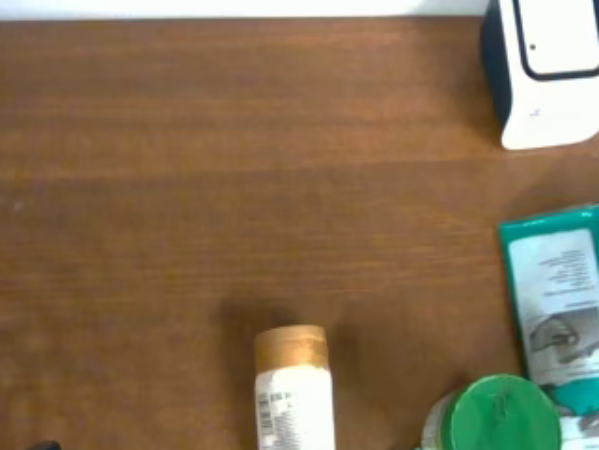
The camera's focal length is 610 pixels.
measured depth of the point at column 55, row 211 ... 471 mm.
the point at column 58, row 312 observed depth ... 441 mm.
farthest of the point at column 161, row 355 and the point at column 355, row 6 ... The point at column 355, row 6.
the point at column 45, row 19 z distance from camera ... 541 mm.
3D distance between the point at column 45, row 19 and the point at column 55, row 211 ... 178 mm.
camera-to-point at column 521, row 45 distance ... 448 mm.
